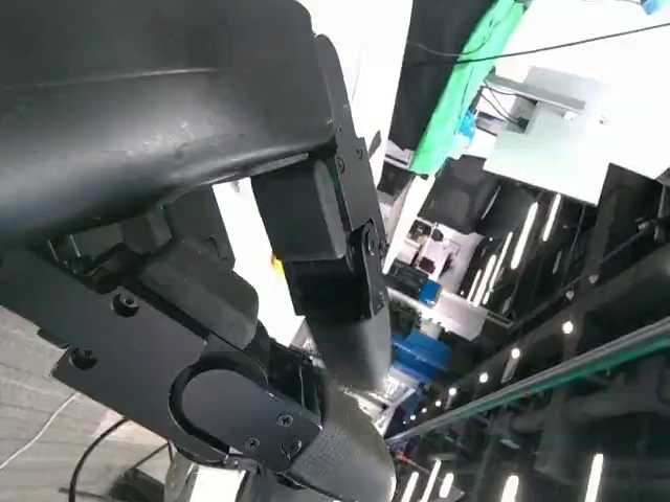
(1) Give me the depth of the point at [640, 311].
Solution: around 3.9 m
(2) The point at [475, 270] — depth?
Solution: around 6.2 m
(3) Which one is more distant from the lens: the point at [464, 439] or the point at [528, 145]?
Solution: the point at [464, 439]
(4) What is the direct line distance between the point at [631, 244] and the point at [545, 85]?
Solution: around 3.9 m
